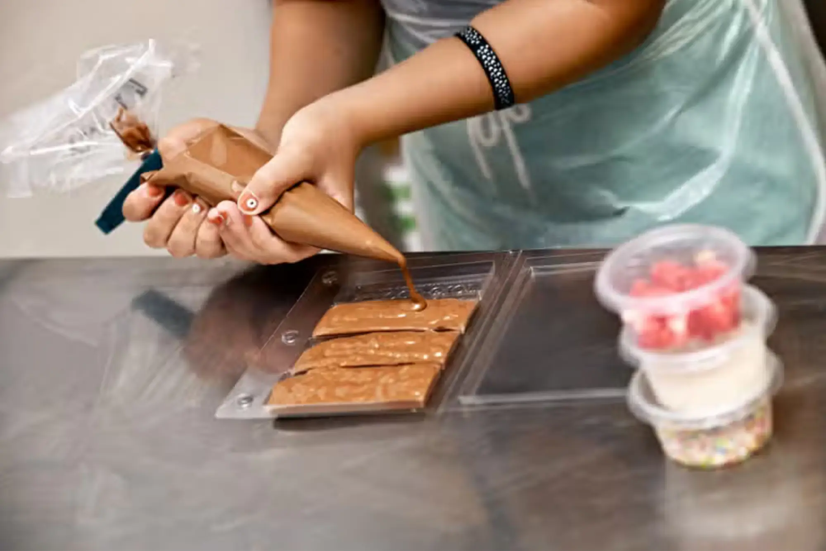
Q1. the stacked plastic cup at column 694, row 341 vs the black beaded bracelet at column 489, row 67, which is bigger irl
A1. the stacked plastic cup

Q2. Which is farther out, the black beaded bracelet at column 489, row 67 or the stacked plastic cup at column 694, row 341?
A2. the black beaded bracelet

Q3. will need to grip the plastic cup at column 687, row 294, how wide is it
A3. roughly 7.8cm

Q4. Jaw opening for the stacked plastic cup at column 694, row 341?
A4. roughly 7.7cm

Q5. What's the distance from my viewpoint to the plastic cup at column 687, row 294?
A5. roughly 77.2cm

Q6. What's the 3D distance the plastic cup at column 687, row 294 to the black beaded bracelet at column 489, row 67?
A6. roughly 29.7cm

